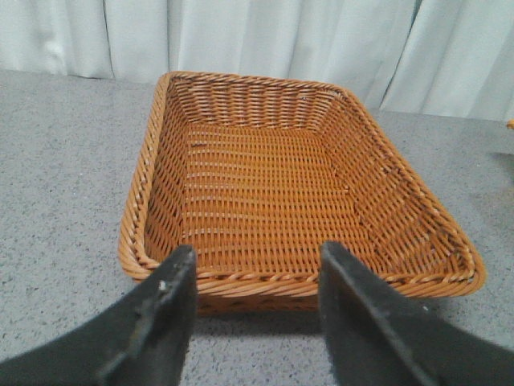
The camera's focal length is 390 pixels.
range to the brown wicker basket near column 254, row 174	427mm
